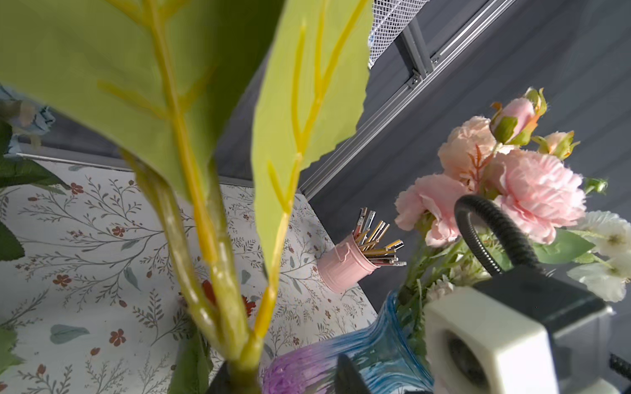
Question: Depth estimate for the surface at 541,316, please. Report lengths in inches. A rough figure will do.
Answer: It's 4 inches away.

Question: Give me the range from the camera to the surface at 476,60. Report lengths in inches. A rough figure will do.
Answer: Roughly 29 inches from the viewpoint.

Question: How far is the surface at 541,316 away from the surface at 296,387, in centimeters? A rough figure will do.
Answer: Approximately 30 centimeters.

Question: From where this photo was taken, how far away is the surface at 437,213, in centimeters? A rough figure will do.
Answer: The camera is 28 centimeters from the surface at 437,213.

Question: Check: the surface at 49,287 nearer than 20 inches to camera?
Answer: Yep.

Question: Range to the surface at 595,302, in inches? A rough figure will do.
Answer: I'd estimate 4 inches.

